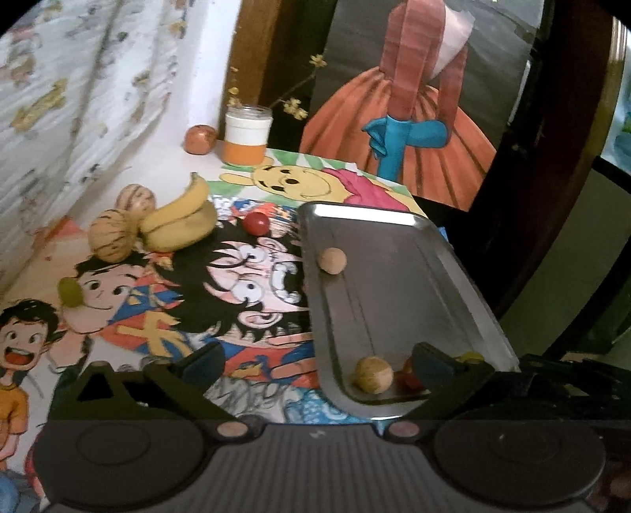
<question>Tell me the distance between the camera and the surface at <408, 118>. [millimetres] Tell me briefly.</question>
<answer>The surface at <408, 118> sits about 720 mm away.</answer>
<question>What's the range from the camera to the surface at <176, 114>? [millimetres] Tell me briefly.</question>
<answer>452 mm or so.</answer>
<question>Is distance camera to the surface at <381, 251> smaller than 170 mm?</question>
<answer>no</answer>
